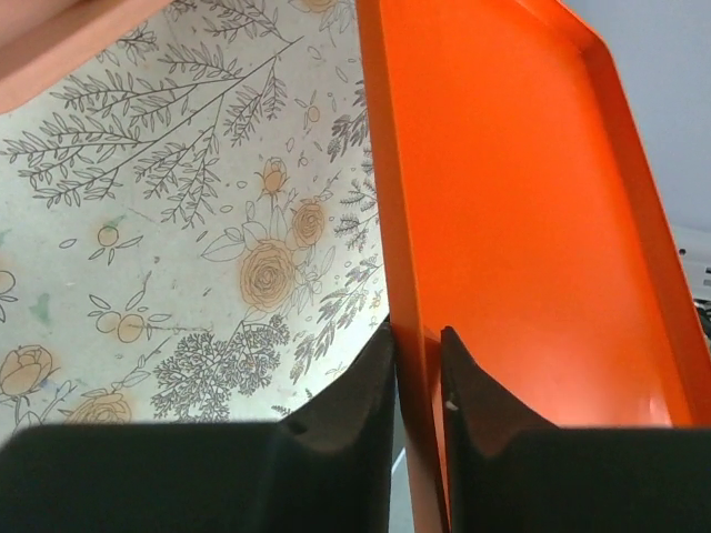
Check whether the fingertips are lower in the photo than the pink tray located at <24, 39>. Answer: Yes.
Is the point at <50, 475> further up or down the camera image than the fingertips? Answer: In the camera image, the point at <50, 475> appears further down.
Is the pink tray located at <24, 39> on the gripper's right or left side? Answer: Looks like left.
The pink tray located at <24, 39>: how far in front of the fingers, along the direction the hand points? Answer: 6.5 cm ahead.
